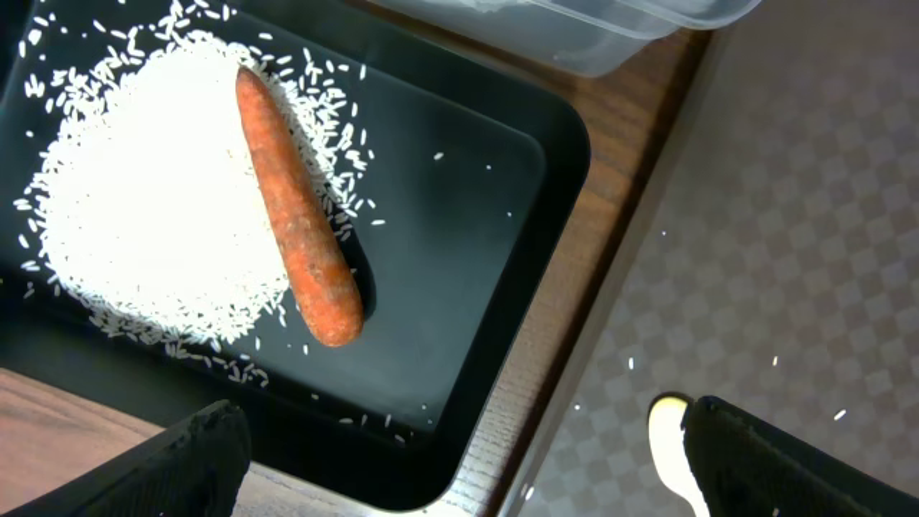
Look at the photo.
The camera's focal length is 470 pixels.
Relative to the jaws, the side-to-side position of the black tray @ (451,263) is 0.5 cm to the left.
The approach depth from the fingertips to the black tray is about 13.2 cm.
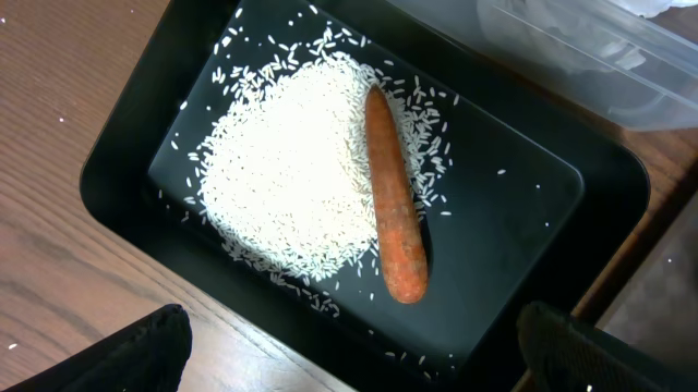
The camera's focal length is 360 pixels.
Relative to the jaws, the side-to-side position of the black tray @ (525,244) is 11.0 cm to the right.
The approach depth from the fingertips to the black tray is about 11.5 cm.
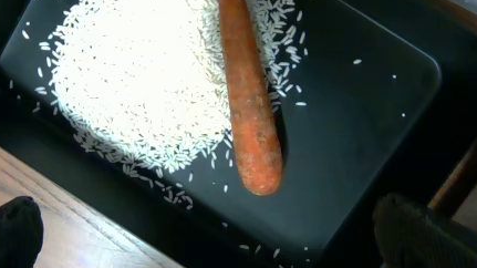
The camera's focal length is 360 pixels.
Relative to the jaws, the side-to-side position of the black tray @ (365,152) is 10.1 cm to the right.
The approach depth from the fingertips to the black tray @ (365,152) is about 11.2 cm.
